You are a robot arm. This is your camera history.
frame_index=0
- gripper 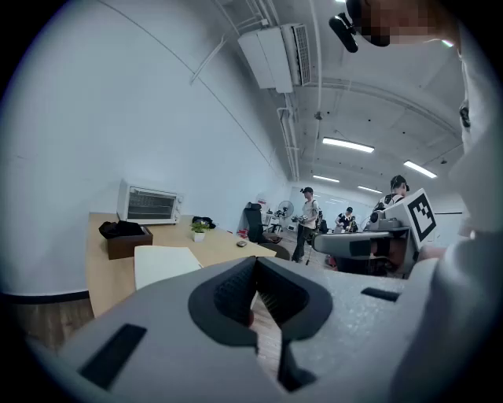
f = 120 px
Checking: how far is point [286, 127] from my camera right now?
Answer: about 2453 millimeters
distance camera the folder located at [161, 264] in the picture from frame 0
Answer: about 322 millimeters
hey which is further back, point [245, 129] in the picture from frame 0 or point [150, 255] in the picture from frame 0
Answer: point [245, 129] in the picture from frame 0
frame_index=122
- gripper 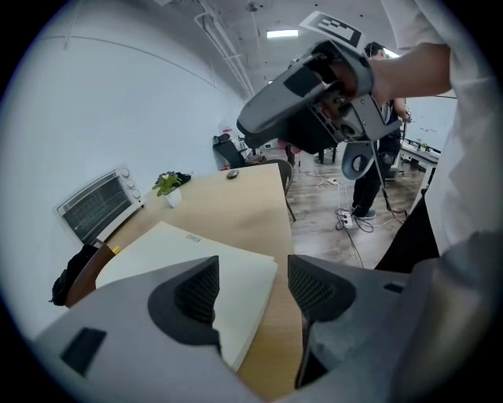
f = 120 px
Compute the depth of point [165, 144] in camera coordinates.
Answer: about 959 millimeters
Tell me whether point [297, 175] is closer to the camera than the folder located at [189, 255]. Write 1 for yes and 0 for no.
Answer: 0
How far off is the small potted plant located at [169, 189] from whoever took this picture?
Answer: about 437 millimeters
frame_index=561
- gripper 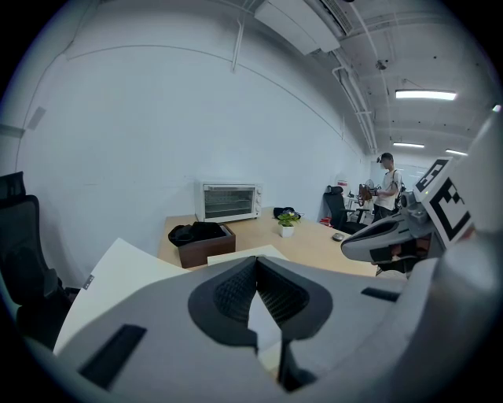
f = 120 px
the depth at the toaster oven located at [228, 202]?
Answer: about 727 millimeters
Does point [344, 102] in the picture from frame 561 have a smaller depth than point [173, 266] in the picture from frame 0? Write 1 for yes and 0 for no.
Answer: 0
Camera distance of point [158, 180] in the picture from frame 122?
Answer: about 409 millimeters
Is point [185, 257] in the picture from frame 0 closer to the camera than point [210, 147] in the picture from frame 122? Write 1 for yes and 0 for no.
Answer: 1
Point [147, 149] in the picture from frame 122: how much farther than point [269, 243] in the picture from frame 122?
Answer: about 531 millimeters
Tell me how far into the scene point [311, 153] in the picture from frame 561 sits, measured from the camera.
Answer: about 1540 millimeters
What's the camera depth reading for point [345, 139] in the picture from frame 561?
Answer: about 2240 millimeters
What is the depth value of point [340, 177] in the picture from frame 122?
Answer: about 2002 millimeters
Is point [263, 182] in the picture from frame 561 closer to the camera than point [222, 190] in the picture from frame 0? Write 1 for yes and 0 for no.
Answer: 1
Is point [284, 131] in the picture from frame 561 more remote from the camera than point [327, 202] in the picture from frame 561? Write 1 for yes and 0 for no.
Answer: 0
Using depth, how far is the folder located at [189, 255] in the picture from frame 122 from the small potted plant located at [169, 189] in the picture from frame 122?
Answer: about 386 millimeters
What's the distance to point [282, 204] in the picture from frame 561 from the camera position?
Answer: about 1391 millimeters
